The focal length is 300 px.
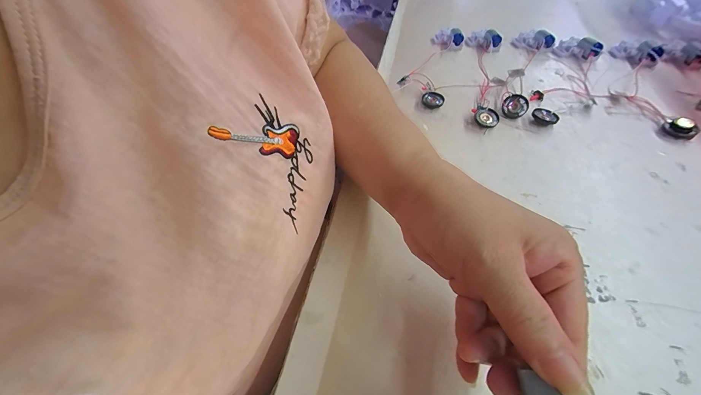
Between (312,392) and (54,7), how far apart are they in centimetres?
21.9

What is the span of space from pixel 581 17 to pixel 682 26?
120 mm

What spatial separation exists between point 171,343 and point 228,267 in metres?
0.048

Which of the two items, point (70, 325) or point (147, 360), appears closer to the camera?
point (70, 325)

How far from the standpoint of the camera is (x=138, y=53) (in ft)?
0.417

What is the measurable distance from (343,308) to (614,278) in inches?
7.48

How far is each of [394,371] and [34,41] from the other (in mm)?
228

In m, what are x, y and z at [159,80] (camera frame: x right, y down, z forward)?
(-0.085, -0.052, 0.133)

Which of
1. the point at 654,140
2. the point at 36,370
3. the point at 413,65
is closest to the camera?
the point at 36,370

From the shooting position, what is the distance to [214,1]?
149mm

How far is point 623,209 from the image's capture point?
0.245 meters

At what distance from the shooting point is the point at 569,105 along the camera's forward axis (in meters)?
0.332

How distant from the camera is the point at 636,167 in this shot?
0.878 ft

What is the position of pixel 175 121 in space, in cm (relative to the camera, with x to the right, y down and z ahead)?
(-8.2, -3.5, 14.0)

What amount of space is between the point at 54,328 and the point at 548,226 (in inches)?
8.84

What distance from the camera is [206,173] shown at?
0.497ft

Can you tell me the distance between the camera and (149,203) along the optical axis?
5.92 inches

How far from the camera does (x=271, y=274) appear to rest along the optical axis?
0.597ft

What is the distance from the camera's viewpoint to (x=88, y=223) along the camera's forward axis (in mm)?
116

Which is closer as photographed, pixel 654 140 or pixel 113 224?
pixel 113 224

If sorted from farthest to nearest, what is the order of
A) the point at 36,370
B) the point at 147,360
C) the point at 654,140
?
the point at 654,140 → the point at 147,360 → the point at 36,370

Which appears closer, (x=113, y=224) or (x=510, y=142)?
(x=113, y=224)

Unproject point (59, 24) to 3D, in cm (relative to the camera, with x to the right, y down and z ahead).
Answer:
(-10.9, -6.5, 11.1)
